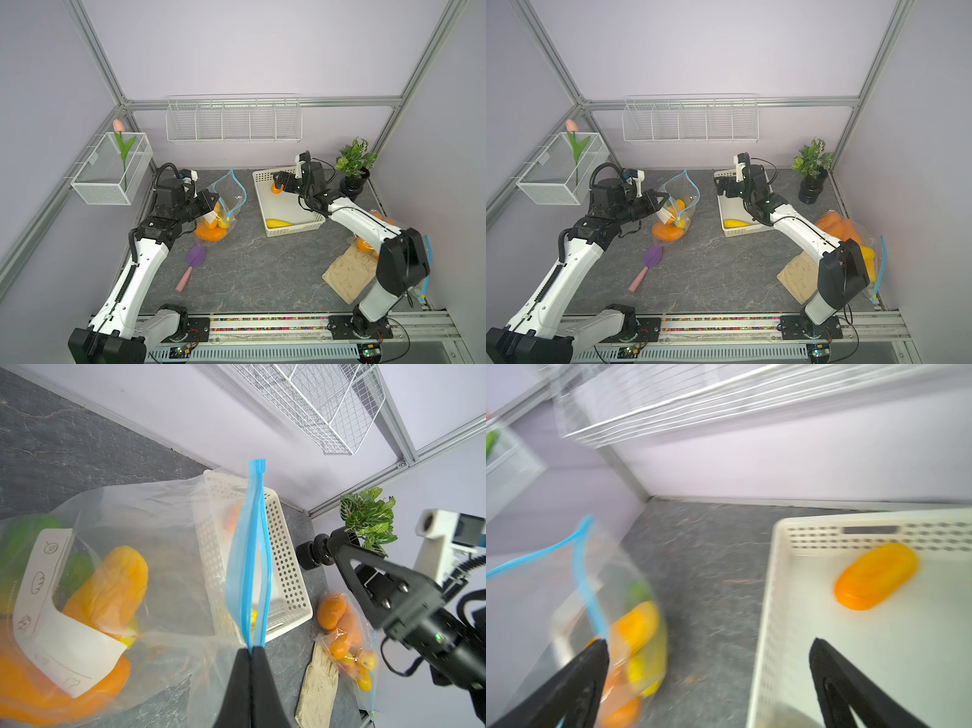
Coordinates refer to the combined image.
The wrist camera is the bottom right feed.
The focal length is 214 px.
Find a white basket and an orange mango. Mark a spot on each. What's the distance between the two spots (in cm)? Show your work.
White basket: pixel (773, 577), depth ≈ 31.3 cm
Orange mango: pixel (876, 576), depth ≈ 27.7 cm
Difference across the image ≈ 12.3 cm
Depth difference = 31.3 - 27.7 = 3.6 cm
Total distance = √(difference across the image² + depth difference²) = √(12.3² + 3.6²) = 12.8 cm
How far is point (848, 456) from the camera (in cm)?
35.8
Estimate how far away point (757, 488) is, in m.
0.507
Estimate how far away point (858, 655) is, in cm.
27.4
